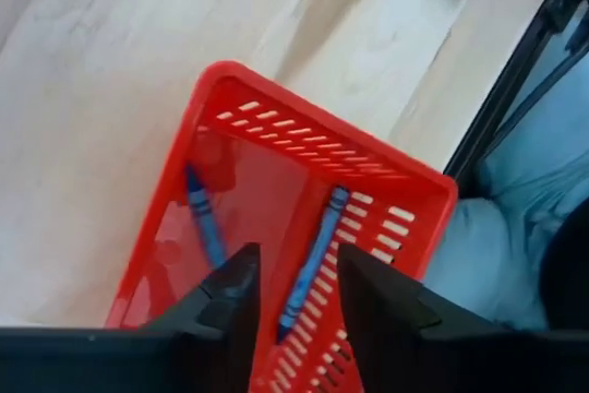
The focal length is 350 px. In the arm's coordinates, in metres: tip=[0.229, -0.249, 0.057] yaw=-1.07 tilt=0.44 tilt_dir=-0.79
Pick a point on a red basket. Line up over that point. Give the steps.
Red basket: pixel (398, 197)
Spot straight below the gripper: (235, 210)
Offset right in the picture ~ 0.066 m
Offset up in the picture ~ 0.007 m
Picture right, in the arm's axes = (cos(yaw), sin(yaw)) = (cos(-1.07), sin(-1.07)) = (0.480, -0.877)
Picture up, in the arm's axes = (-sin(yaw), cos(yaw)) = (0.877, 0.480)
Move = offset right * picture right + offset up * picture up = 0.066 * (0.480, -0.877) + 0.007 * (0.877, 0.480) = (0.038, -0.055) m
Target = tip + move = (0.229, -0.249) + (0.038, -0.055) = (0.267, -0.304) m
Length of the move = sqrt(0.038**2 + (-0.055)**2) = 0.067 m
Already lined up (within 0.02 m)? 0.067 >= 0.02, so no
